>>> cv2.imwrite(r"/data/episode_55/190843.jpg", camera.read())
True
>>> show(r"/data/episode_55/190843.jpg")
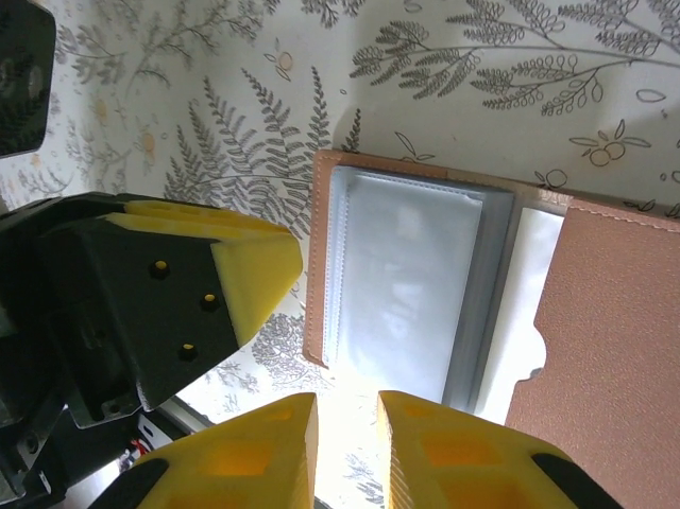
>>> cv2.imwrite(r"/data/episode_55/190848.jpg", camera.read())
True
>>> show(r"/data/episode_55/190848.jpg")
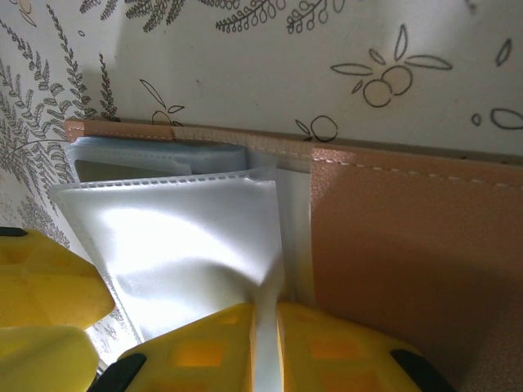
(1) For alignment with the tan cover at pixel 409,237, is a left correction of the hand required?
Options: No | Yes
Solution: No
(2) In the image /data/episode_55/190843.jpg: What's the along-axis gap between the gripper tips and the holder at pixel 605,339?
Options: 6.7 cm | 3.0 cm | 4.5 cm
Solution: 3.0 cm
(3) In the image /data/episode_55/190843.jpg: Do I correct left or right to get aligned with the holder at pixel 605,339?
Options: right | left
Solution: right
